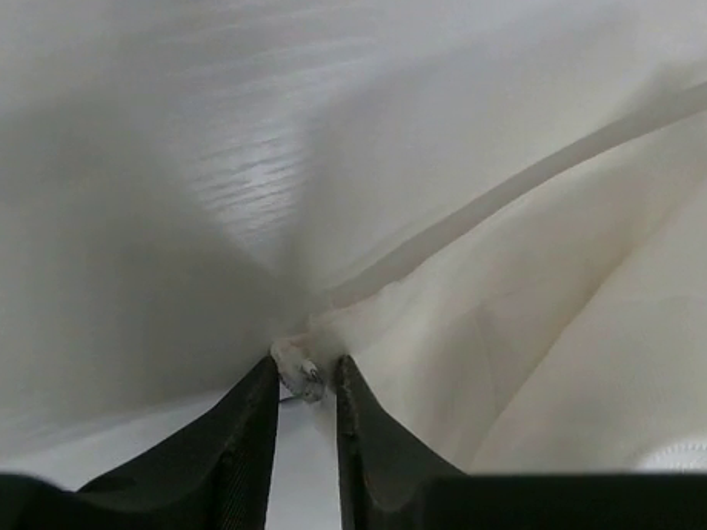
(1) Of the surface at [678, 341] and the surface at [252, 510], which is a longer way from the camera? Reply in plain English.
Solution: That would be the surface at [678, 341].
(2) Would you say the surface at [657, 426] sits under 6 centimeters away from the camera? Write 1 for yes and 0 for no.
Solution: 0
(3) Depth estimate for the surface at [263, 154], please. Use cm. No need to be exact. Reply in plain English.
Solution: 12 centimeters, roughly.
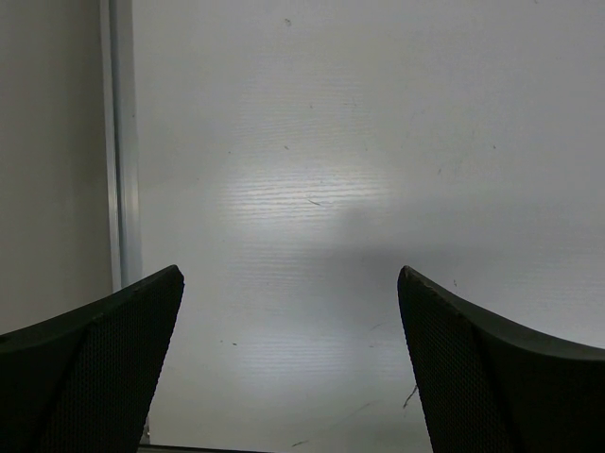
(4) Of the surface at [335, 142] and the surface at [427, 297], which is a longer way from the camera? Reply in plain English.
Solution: That would be the surface at [335, 142].
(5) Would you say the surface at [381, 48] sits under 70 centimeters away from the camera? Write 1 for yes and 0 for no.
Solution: 1
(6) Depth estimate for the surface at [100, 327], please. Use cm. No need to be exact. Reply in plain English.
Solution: 9 centimeters, roughly.
